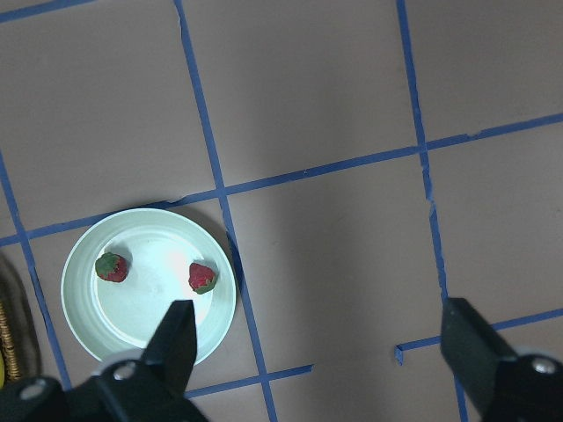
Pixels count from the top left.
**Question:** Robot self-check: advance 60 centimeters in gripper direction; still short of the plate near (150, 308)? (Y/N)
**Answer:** N

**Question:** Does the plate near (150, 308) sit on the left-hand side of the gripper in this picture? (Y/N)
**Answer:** Y

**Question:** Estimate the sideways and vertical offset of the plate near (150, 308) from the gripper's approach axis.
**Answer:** 18.3 centimeters left and 14.5 centimeters down

